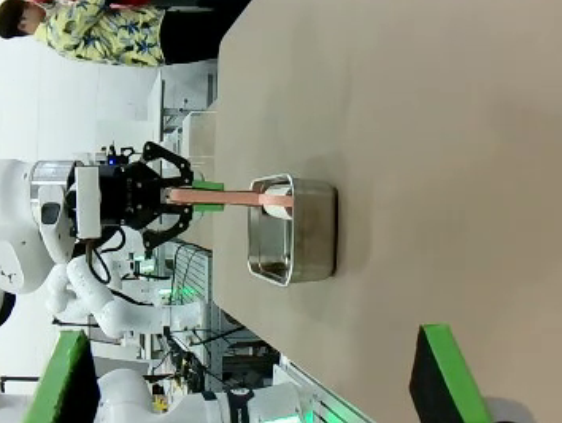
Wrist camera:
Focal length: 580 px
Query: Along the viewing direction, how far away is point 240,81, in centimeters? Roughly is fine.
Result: Around 107 centimeters.
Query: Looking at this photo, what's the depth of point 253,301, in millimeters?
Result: Around 951 millimeters.
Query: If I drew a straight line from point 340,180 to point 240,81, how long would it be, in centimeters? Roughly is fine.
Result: Around 51 centimeters.
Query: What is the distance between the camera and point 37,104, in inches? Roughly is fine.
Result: Around 180 inches.
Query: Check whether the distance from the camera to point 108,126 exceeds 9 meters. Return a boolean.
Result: False
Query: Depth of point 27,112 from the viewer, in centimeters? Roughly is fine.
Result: Around 454 centimeters.
